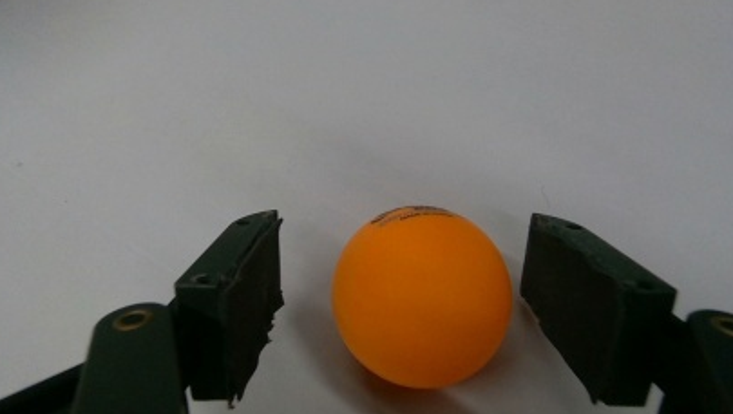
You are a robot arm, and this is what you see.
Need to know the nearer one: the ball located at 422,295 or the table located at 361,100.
the ball

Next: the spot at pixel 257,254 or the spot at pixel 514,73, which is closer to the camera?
the spot at pixel 257,254

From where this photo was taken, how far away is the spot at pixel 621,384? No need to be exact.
7 cm

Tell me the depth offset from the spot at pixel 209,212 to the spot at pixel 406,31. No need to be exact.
5 cm

